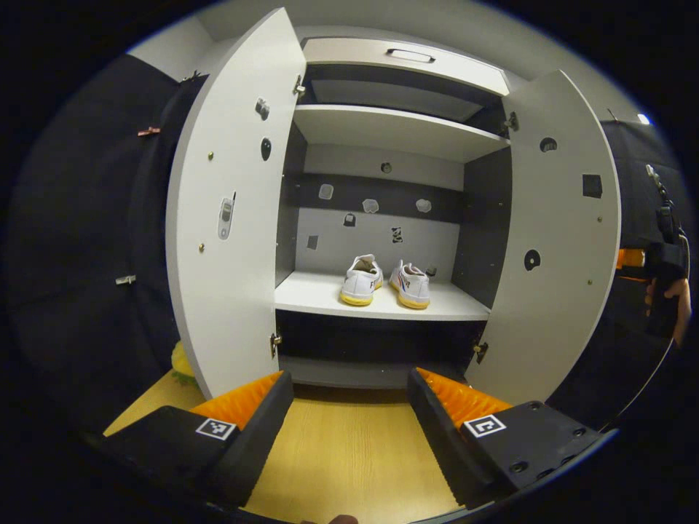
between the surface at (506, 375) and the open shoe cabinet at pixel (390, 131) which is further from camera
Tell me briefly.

The open shoe cabinet at pixel (390, 131), by depth.

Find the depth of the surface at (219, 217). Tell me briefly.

8.2 in or so.

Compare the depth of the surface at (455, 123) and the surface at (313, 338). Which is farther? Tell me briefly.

I think the surface at (313, 338).

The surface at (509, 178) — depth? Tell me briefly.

Somewhere near 15.1 in.

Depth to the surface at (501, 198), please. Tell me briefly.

It's roughly 16.7 in from the lens.

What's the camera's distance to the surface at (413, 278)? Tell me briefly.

17.6 in, roughly.

